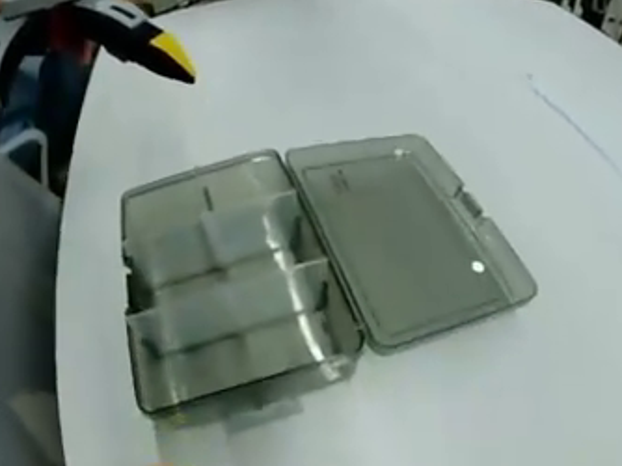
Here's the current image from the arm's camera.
| which nearer point 354,81 or point 172,461 | point 172,461 |
| nearest to cam (point 485,235|point 514,299) | point 514,299 |
| 3D distance between point 187,159 and the box at pixel 220,301 (mm) | 185 |
| the box at pixel 220,301 observed depth (mm) | 210 |
| camera range to point 187,159 (mm) | 347 |
| depth to point 619,71 (mm) | 573 |
| point 367,248 distance to camera (mm) | 241 |
| Euclidean point 354,81–point 172,461 (mm) | 413 |
